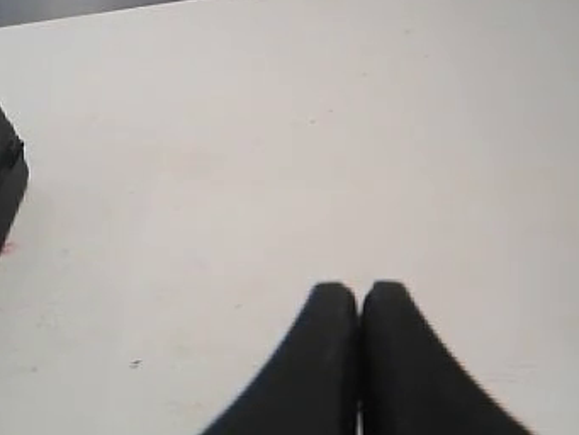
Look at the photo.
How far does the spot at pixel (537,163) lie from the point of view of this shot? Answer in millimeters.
426 mm from the camera.
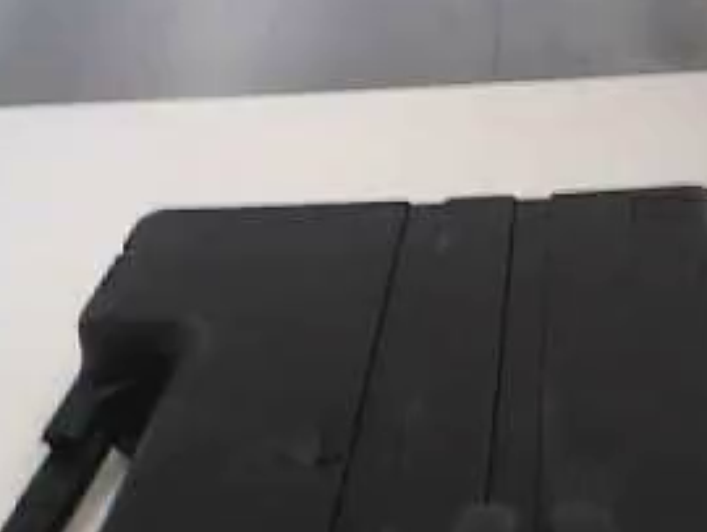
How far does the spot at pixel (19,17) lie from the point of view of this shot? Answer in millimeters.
903 mm from the camera.
